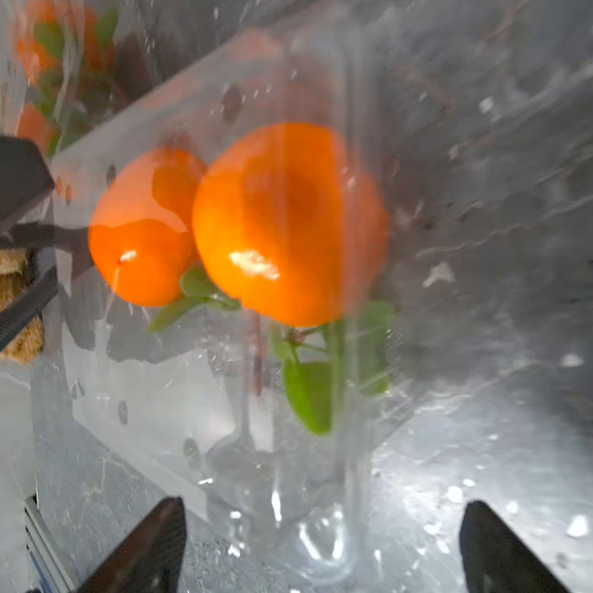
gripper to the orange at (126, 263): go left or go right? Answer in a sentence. The lateral correction needed for the orange at (126, 263) is to the left.
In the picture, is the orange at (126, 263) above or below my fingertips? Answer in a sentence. The orange at (126, 263) appears above the fingertips in the picture.
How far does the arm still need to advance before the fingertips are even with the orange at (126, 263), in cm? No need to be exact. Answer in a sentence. Looking down the gripper's axis, the fingertips are behind the orange at (126, 263) by 8 cm.
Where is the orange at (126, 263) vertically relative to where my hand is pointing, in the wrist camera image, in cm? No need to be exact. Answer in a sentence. Aligning the fingers with the orange at (126, 263), as seen in the wrist camera, takes a vertical move of 3 cm up.
